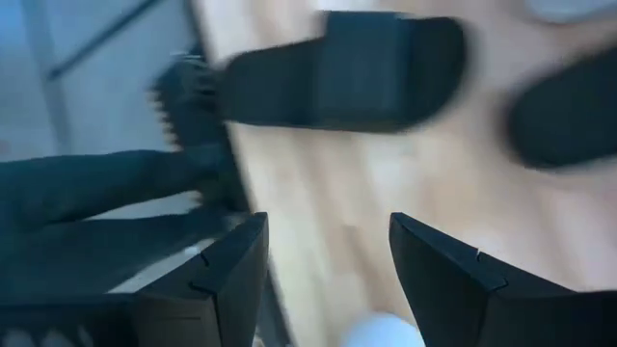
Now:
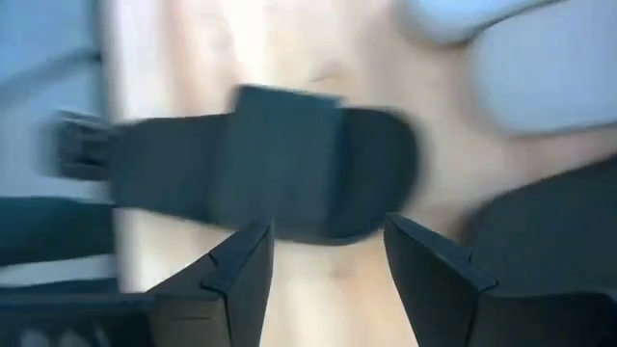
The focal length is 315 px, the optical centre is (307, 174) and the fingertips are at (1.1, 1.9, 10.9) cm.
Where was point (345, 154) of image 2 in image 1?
[412, 56]
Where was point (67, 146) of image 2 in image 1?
[186, 82]
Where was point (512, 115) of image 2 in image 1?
[546, 7]
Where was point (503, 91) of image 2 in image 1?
out of view
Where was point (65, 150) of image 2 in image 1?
[184, 86]
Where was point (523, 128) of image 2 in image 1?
[556, 18]
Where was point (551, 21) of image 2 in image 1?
out of view
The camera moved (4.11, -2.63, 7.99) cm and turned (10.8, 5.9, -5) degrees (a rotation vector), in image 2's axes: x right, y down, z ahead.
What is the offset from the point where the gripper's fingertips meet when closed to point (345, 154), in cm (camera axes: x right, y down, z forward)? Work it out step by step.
Match in image 1: (412, 56)
Lens distortion: small
Without the rotation = (412, 56) rotated by (-10.8, -5.9, 5) degrees = (380, 130)
Disparity in x = 380 − 345 = 35 px
Pixels from centre = 380 − 307 = 73 px
Depth = (focal length × move right − pixels from centre × move ahead) ÷ disparity = (315 × 4.11 − 73 × 7.99) ÷ 35 = (1294.65 − 583.27) ÷ 35 = 711.38 ÷ 35 = 20.3 cm
Right of the camera = (x − centre x) × depth ÷ focal length = (345 − 307) × 20.3 ÷ 315 = 2.4 cm
Down from the camera = (y − centre y) × depth ÷ focal length = (154 − 174) × 20.3 ÷ 315 = -1.3 cm
Offset = (right, down, depth) − fingertips = (2.4, -1.3, 20.3) − (1.1, 1.9, 10.9) = (1.3, -3.2, 9.4) cm
Between the fingers? no
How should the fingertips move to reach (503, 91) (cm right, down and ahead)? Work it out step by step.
Match in image 1: out of view, so can't triangulate
Estimated depth ≈ 18.7 cm
Right of the camera ≈ 11.8 cm
Down from the camera ≈ -5.0 cm
Offset = (right, down, depth) − fingertips = (11.8, -5.0, 18.7) − (1.1, 1.9, 10.9) = (10.7, -6.9, 7.8) cm
Between the fingers? no
